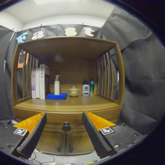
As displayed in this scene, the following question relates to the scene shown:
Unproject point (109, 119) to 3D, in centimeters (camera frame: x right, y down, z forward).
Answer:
(14.6, 20.4, 30.5)

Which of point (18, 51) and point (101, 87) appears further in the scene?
point (101, 87)

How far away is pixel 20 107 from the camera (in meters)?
0.233

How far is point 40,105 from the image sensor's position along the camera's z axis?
1.009 ft

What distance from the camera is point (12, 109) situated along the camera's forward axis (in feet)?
2.201

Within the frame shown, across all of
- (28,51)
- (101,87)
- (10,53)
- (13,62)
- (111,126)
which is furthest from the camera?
(10,53)

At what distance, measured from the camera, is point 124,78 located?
32.1cm

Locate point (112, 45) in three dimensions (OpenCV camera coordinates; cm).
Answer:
(19.6, -24.5, 35.4)

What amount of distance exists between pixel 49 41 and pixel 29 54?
0.219 meters

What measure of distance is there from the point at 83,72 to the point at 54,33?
979 millimetres

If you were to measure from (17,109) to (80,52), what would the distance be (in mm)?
557

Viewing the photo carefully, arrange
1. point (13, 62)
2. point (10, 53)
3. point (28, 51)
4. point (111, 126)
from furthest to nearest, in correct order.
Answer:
point (10, 53)
point (28, 51)
point (13, 62)
point (111, 126)

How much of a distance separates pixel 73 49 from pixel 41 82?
32.4cm

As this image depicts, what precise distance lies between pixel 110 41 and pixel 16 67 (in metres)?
0.520

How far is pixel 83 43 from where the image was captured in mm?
352

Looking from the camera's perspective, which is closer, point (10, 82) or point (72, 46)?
point (72, 46)

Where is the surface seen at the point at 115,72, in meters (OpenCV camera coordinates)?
(0.477, -0.156, 0.950)

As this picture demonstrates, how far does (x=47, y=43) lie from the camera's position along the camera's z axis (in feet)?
0.998

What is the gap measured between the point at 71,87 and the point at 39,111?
0.403 metres

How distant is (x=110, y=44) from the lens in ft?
1.150

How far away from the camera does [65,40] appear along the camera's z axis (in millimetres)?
305

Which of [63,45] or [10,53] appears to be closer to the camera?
[63,45]

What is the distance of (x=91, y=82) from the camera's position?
0.636 meters
